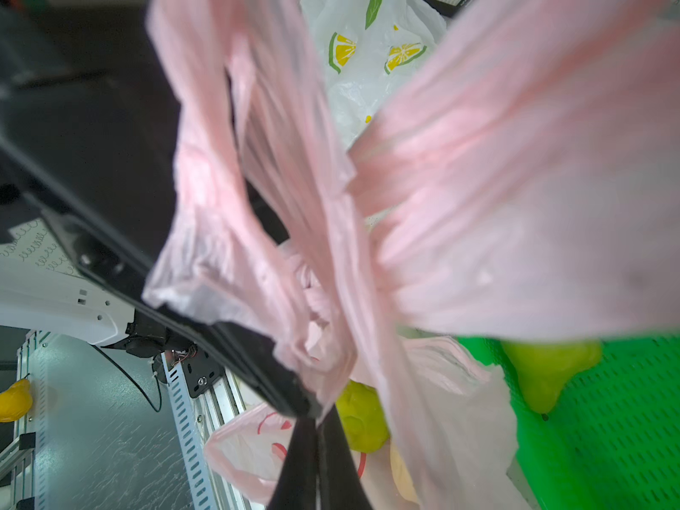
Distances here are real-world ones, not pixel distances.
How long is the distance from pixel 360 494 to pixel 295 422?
0.029 metres

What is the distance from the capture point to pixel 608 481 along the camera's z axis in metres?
0.272

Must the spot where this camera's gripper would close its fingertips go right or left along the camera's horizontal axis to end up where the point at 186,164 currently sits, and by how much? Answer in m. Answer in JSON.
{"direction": "left", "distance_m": 0.018}

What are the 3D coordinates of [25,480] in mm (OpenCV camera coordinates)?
(-656, 437, 539)

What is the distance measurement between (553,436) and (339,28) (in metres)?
0.558

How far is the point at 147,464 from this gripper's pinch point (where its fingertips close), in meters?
0.542

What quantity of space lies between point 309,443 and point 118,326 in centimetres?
37.8

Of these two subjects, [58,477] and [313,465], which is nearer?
[313,465]

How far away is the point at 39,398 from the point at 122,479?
1.181 ft

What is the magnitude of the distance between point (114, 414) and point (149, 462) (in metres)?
0.130

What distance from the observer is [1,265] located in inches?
8.79

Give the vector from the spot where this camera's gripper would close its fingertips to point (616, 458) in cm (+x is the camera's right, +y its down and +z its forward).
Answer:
(24.5, 11.5, 17.8)

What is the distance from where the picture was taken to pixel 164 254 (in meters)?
0.047

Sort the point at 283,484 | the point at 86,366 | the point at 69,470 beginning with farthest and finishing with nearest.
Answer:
the point at 86,366, the point at 69,470, the point at 283,484

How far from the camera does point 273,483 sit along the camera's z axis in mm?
128

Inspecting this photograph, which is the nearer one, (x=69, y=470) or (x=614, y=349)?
(x=614, y=349)

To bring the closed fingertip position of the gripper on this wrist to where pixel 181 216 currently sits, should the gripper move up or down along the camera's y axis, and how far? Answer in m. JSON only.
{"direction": "up", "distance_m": 0.055}

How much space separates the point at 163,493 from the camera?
42.1 cm

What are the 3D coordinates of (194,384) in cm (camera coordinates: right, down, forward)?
(-24.2, 19.8, 45.1)

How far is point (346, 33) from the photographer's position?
0.462 m

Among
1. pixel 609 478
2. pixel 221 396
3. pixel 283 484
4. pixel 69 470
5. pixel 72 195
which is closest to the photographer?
pixel 72 195

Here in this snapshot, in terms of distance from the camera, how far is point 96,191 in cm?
4.2

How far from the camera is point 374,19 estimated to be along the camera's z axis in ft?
1.511

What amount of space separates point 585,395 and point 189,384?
51.0 centimetres

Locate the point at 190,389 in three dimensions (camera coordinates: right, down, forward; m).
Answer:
(-0.247, 0.207, 0.451)

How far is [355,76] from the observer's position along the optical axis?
443 millimetres

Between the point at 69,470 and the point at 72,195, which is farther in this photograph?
the point at 69,470
